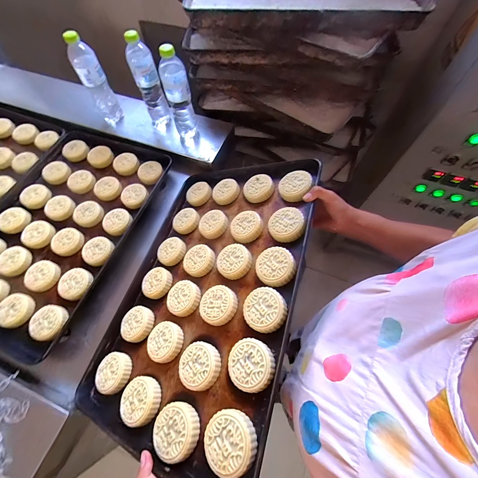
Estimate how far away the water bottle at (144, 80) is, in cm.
65.3
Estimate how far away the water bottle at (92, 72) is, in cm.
68.2
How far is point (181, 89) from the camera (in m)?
0.590
